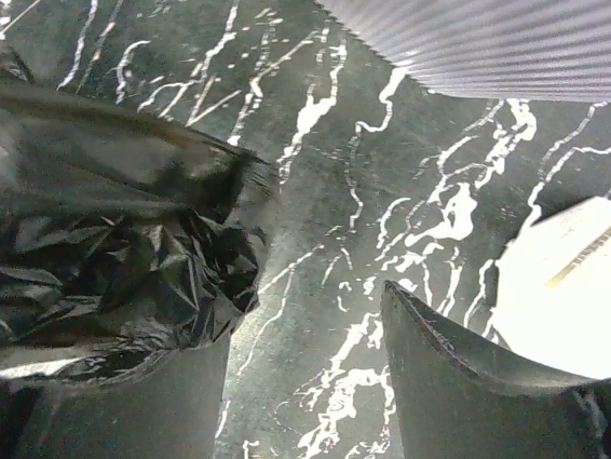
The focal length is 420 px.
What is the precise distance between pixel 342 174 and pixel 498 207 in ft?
0.39

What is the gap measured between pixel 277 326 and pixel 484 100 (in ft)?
0.69

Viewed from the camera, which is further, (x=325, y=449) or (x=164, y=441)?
(x=325, y=449)

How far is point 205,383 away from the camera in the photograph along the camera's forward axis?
105 mm

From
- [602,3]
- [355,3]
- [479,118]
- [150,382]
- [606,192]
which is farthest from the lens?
[606,192]

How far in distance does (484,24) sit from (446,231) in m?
0.18

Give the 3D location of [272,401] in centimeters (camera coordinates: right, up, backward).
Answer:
(-2.5, -13.0, -31.8)

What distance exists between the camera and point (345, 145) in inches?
10.95

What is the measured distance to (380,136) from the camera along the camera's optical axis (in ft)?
0.92

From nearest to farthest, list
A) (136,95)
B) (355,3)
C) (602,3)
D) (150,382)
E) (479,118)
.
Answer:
1. (150,382)
2. (602,3)
3. (355,3)
4. (136,95)
5. (479,118)

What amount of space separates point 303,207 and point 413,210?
0.08m

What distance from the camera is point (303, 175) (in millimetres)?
280

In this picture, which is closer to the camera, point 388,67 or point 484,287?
point 388,67

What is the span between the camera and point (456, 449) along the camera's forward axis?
2.85 inches

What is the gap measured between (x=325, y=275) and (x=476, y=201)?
120mm

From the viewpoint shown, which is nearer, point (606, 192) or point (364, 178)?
point (364, 178)

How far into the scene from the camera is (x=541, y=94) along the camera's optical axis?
17.6 cm

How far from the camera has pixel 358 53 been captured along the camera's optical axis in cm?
26.6

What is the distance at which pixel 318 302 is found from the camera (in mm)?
303

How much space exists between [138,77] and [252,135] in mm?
74

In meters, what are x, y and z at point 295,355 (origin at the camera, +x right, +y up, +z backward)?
(-0.007, -0.093, -0.311)

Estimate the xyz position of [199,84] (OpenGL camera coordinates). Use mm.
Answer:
(-65, 88, -259)

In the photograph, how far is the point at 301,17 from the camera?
10.12 inches
